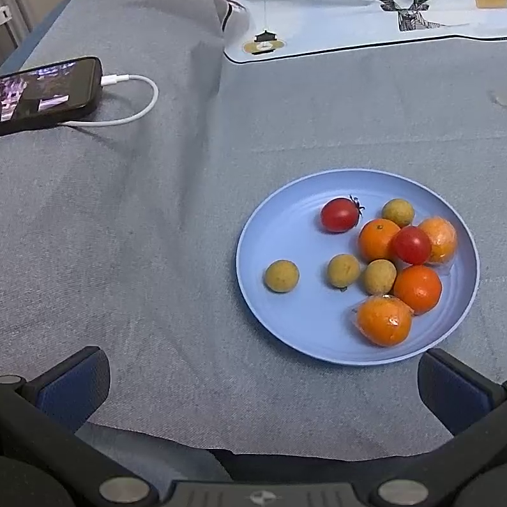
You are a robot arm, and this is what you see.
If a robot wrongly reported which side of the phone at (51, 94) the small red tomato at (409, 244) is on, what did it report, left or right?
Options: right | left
left
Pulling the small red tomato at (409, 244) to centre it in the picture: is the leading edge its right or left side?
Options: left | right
left
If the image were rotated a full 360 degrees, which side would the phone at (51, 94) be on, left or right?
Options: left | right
left
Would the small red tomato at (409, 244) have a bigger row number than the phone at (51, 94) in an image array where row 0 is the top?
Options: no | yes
yes
